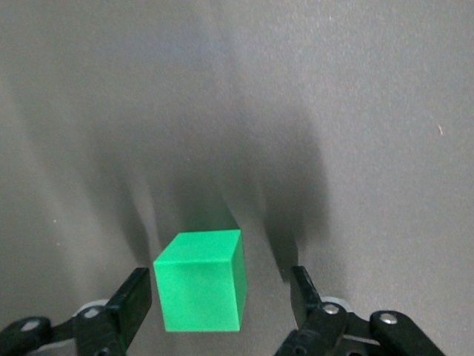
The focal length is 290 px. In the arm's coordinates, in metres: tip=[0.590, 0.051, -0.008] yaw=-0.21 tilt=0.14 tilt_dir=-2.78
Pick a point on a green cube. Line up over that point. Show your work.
Green cube: at (200, 282)
Spot straight below the gripper: (221, 289)
Error right in the picture ≈ -0.002 m
Error up in the picture ≈ 0.026 m
Picture right, in the arm's axes = (cos(yaw), sin(yaw)) = (cos(-0.21), sin(-0.21)) = (0.978, -0.208)
Picture up, in the arm's axes = (-sin(yaw), cos(yaw)) = (0.208, 0.978)
Move = error right × picture right + error up × picture up = -0.002 × (0.978, -0.208) + 0.026 × (0.208, 0.978) = (0.003, 0.026) m
Goal = tip + move = (0.590, 0.051) + (0.003, 0.026) = (0.593, 0.077) m
Length of the move = √(0.003² + 0.026²) = 0.026 m
Lined up already (within 0.02 m)? 0.026 ≥ 0.02, so no
